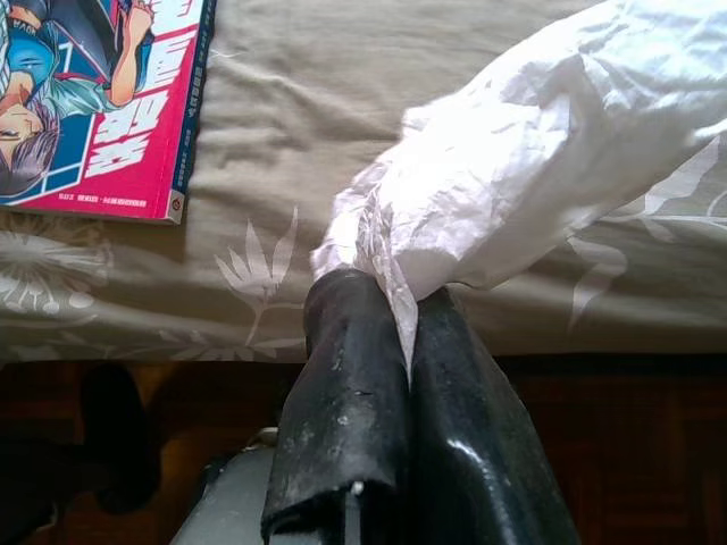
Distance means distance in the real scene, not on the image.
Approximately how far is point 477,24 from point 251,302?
0.709 ft

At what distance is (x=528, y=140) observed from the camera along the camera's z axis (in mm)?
79

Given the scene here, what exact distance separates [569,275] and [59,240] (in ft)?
0.971

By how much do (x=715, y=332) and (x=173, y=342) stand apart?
34.4cm

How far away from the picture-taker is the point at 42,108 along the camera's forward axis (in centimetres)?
24.7

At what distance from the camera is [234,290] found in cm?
26.6

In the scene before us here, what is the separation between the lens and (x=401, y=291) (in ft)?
0.228

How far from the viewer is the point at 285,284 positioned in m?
0.267

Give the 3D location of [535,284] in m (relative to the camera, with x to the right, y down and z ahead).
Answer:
(0.101, 0.008, 0.266)

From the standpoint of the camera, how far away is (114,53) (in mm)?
250

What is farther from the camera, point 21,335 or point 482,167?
point 21,335

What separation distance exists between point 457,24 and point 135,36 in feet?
0.609

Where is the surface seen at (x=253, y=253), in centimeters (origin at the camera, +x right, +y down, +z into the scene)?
(-6.2, -1.0, 26.0)

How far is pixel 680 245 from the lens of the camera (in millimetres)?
276

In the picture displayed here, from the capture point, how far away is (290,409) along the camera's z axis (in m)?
0.060

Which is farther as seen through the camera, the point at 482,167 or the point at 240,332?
the point at 240,332
